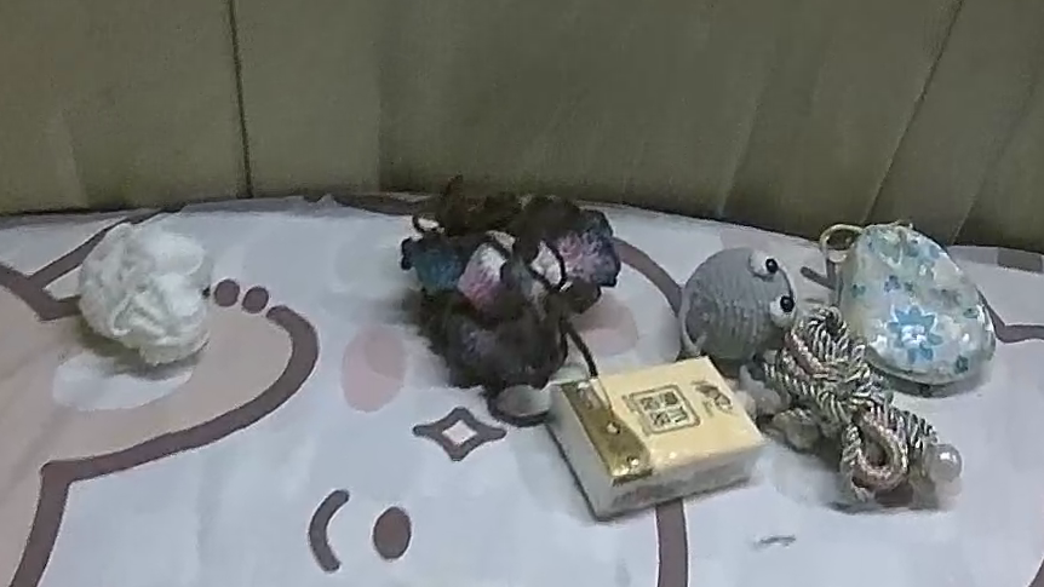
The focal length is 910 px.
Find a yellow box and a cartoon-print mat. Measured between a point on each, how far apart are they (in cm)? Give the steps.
Yellow box: at (655, 433), depth ≈ 33.9 cm
Cartoon-print mat: at (246, 516), depth ≈ 33.2 cm
Gap in the image plane ≈ 15.8 cm
Depth gap = 33.9 - 33.2 = 0.7 cm
Total distance = sqrt(gap in the image plane^2 + depth gap^2) = sqrt(15.8^2 + 0.7^2) = 15.8 cm
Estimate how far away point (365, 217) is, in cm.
43.4
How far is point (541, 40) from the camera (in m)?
0.383
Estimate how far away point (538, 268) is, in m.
0.374
